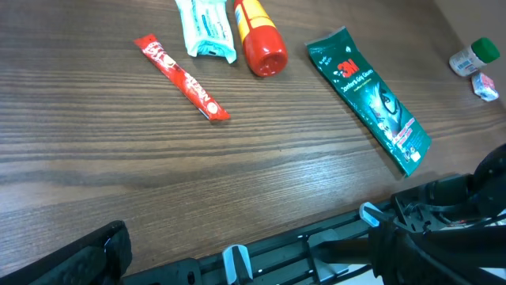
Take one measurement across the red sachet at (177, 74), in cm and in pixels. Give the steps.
Actual size ≈ 14.8 cm
Edge pixels: (142, 37), (220, 119)
Size in pixels = √((220 - 142)² + (119 - 37)²) = 113 px
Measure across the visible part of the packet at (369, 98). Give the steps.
Actual size ≈ 28.8 cm
Edge pixels: (323, 38), (419, 162)
Size in pixels = √((419 - 323)² + (162 - 38)²) = 157 px
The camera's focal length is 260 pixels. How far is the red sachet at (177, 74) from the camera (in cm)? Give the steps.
Distance from the camera = focal length · actual size / size in pixels = 260 · 14.8 / 113 = 34.1 cm
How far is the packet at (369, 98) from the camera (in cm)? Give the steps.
Distance from the camera = focal length · actual size / size in pixels = 260 · 28.8 / 157 = 47.7 cm
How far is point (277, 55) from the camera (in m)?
0.364
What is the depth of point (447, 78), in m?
0.658
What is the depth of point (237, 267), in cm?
24.7
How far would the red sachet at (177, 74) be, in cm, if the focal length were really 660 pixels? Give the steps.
Distance from the camera = focal length · actual size / size in pixels = 660 · 14.8 / 113 = 86.4 cm
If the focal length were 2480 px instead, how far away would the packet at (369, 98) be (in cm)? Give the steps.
Distance from the camera = focal length · actual size / size in pixels = 2480 · 28.8 / 157 = 454.9 cm
